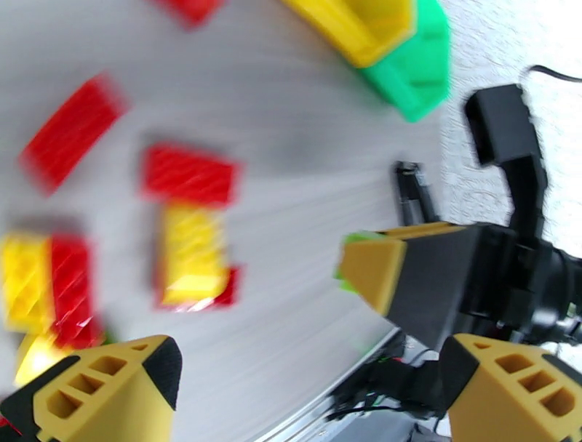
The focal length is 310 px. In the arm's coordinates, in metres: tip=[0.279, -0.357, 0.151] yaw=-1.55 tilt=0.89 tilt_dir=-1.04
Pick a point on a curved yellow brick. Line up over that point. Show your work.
Curved yellow brick: pixel (195, 261)
Where the gripper would land: (174, 290)
Error right in the picture ≈ 0.015 m
Error up in the picture ≈ 0.015 m
Picture right, in the arm's axes = (cos(yaw), sin(yaw)) = (cos(-1.55), sin(-1.55)) = (0.021, -1.000)
Picture up, in the arm's axes = (-sin(yaw), cos(yaw)) = (1.000, 0.021)
Move = error right × picture right + error up × picture up = 0.015 × (0.021, -1.000) + 0.015 × (1.000, 0.021) = (0.015, -0.015) m
New position = tip + move = (0.279, -0.357) + (0.015, -0.015) = (0.294, -0.372) m
Distance to move = √(0.015² + (-0.015)²) = 0.021 m
Lined up already (within 0.02 m)? 0.021 ≥ 0.02, so no
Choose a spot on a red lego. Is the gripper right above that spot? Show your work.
Red lego: pixel (182, 174)
Where the gripper would land: (174, 290)
Error right in the picture ≈ 0.016 m
Error up in the picture ≈ 0.065 m
Picture right, in the arm's axes = (cos(yaw), sin(yaw)) = (cos(-1.55), sin(-1.55)) = (0.021, -1.000)
Picture up, in the arm's axes = (-sin(yaw), cos(yaw)) = (1.000, 0.021)
Move = error right × picture right + error up × picture up = 0.016 × (0.021, -1.000) + 0.065 × (1.000, 0.021) = (0.065, -0.015) m
New position = tip + move = (0.279, -0.357) + (0.065, -0.015) = (0.344, -0.372) m
Distance to move = √(0.065² + (-0.015)²) = 0.067 m
Lined up (within 0.02 m)? 0.067 ≥ 0.02, so no
